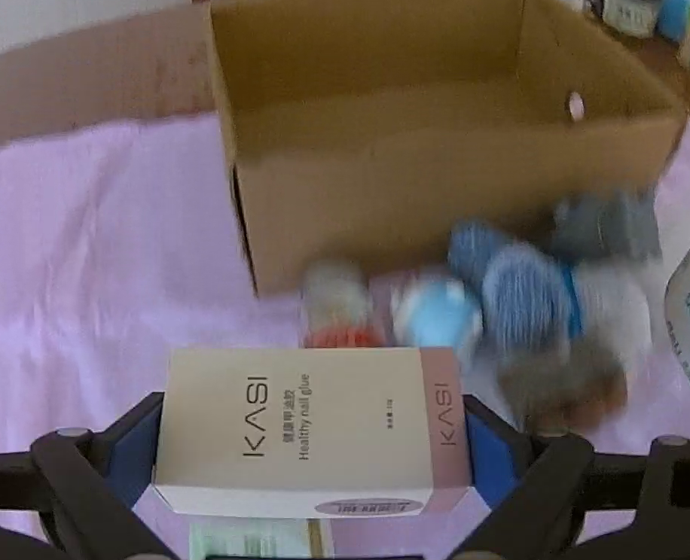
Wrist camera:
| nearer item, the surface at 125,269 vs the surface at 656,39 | The surface at 125,269. |
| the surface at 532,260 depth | 27.6 cm. |
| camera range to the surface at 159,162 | 42.6 cm. |
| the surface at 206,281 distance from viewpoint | 34.7 cm. |
